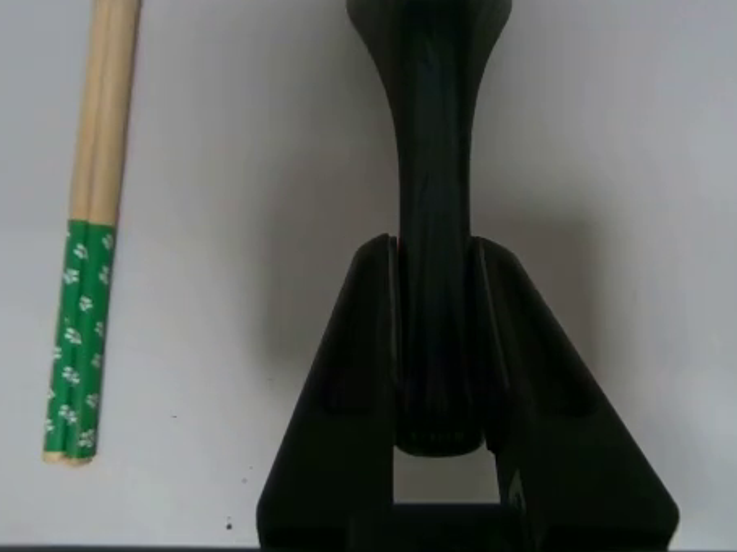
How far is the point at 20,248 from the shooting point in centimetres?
17.7

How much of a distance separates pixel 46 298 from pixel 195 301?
4.9cm

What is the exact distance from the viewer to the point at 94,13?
178mm

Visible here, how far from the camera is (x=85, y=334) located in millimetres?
171

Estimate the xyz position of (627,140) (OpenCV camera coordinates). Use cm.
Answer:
(8.2, -4.3, 16.1)

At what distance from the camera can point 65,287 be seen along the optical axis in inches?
6.77

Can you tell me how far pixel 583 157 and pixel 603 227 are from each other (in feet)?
0.07

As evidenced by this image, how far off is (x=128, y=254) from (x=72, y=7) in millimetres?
87

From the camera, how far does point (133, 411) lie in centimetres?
17.1

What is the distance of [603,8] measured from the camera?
159 millimetres

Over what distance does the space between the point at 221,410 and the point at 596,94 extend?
0.509ft

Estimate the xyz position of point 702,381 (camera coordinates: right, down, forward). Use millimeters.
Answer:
(100, 32, 153)

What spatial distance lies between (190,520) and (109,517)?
26mm

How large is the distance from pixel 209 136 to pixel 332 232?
2.08 inches

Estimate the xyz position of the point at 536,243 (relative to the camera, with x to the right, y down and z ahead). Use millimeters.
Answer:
(52, -10, 161)

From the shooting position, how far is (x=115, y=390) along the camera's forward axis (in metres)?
0.17

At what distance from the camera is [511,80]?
0.17m

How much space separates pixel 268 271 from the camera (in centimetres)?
17.0
